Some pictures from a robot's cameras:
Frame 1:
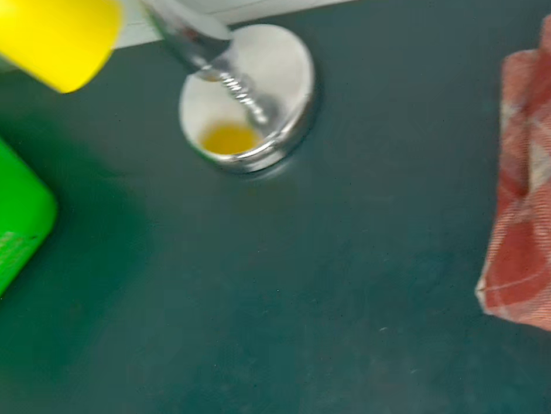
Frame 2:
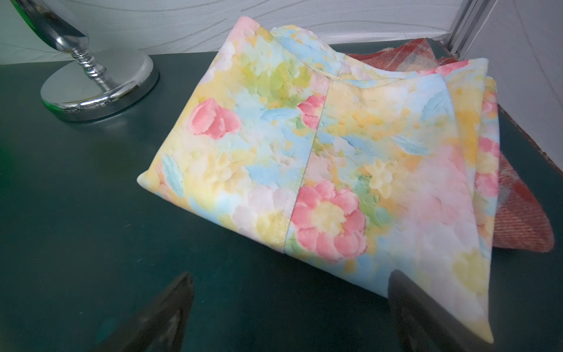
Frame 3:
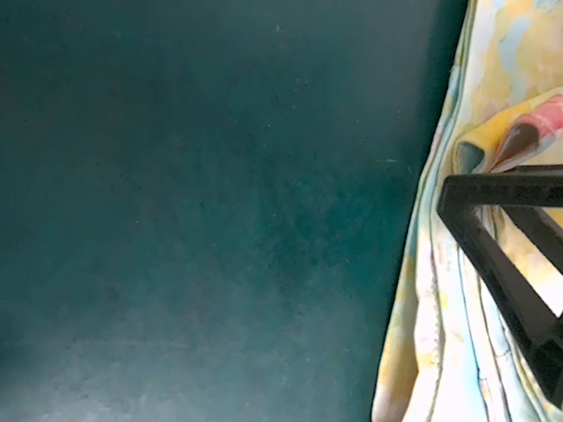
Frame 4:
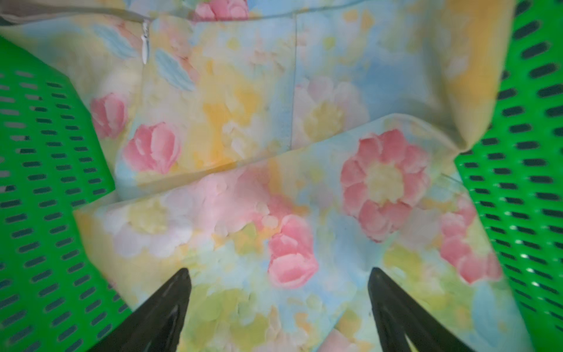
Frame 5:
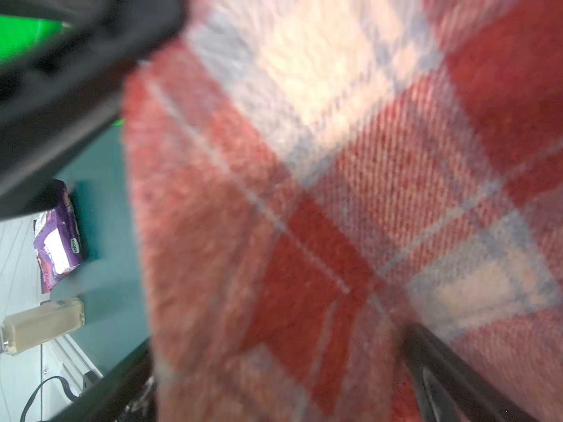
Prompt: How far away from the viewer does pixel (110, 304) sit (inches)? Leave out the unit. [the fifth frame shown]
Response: 14.1

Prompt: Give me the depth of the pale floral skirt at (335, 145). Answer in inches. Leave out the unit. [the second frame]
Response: 6.5

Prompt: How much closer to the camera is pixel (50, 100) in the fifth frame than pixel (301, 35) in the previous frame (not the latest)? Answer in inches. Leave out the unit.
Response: 2.8

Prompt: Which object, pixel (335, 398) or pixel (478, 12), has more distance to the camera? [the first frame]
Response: pixel (478, 12)

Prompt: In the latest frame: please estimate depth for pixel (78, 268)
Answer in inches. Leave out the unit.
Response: 16.2

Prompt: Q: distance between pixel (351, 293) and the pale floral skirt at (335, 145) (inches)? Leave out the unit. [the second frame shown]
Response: 4.1

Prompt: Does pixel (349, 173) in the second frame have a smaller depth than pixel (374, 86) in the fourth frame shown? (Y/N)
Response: N.

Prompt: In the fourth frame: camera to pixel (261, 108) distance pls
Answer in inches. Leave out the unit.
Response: 5.3

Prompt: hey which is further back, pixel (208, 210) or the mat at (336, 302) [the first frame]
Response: pixel (208, 210)

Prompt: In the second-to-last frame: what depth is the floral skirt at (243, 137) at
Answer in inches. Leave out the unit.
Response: 5.4

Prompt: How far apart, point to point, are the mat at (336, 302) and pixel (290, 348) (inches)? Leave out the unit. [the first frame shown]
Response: 2.1

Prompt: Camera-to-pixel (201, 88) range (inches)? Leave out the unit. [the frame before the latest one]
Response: 5.3

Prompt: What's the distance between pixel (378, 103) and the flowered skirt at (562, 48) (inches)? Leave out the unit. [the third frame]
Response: 3.8

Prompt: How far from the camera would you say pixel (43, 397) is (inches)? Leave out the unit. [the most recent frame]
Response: 20.6

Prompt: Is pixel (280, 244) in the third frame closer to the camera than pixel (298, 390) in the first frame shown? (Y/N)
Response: Y.

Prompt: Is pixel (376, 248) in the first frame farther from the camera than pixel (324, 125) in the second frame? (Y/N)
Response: Y.

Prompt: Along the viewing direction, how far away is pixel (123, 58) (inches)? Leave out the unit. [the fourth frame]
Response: 5.3

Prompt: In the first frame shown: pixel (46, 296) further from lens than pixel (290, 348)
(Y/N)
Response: Y.

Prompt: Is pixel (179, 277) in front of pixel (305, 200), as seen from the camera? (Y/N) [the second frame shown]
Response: Y.

